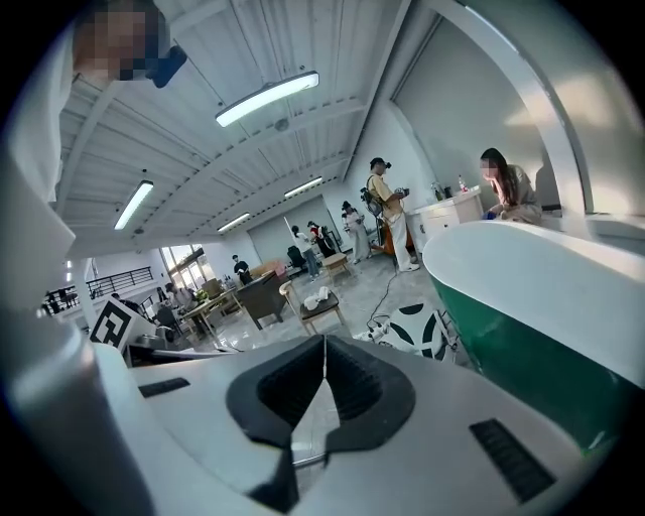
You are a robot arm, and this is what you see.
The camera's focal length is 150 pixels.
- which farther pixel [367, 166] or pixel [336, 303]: Pixel [367, 166].
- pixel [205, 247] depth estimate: 4.28m.
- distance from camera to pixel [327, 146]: 3.21m.
